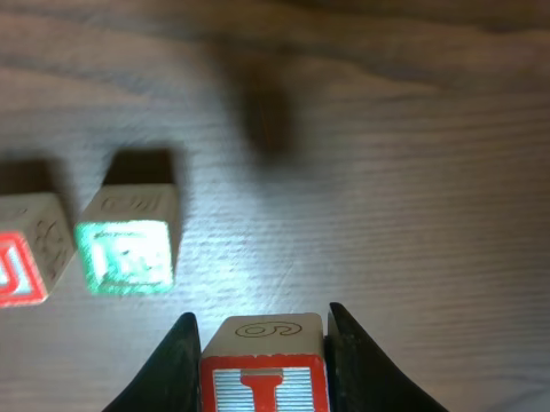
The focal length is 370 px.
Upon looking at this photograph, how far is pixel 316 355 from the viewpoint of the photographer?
0.081m

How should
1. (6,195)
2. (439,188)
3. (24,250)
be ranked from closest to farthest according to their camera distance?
(24,250) → (6,195) → (439,188)

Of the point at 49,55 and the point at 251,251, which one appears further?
the point at 251,251

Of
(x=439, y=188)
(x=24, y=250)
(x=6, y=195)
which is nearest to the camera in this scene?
(x=24, y=250)

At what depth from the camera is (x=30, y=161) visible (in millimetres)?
135

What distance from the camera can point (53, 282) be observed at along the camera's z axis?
13.3 cm

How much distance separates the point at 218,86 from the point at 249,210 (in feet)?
0.169

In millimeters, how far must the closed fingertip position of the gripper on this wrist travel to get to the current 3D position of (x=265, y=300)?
85

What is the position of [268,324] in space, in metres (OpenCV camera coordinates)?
(-0.002, 0.032, 0.099)

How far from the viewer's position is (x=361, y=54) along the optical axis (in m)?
0.133

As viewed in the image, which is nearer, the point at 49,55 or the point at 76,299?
the point at 49,55

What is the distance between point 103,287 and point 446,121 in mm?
143

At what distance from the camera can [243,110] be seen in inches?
5.38

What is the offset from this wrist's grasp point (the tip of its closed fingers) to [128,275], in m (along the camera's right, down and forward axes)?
(-0.045, -0.010, 0.032)

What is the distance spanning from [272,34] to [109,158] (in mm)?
75

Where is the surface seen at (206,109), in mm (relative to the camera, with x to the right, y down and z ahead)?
(-25, -35, 135)

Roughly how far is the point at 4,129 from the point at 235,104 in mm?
85

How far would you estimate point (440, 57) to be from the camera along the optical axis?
0.449ft

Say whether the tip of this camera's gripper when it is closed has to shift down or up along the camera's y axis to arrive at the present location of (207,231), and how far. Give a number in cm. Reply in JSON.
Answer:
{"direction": "up", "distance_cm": 2.3}

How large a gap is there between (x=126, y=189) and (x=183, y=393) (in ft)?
0.299

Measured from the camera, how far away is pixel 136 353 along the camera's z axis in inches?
7.27

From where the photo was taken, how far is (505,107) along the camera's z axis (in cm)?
14.9

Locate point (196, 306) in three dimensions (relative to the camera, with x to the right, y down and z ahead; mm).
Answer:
(-38, 48, 175)

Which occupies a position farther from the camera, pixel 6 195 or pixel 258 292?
pixel 258 292

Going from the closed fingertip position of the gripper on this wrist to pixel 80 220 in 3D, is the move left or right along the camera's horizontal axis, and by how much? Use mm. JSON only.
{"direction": "left", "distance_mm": 59}

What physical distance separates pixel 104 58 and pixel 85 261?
0.069m

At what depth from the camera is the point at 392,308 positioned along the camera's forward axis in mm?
190
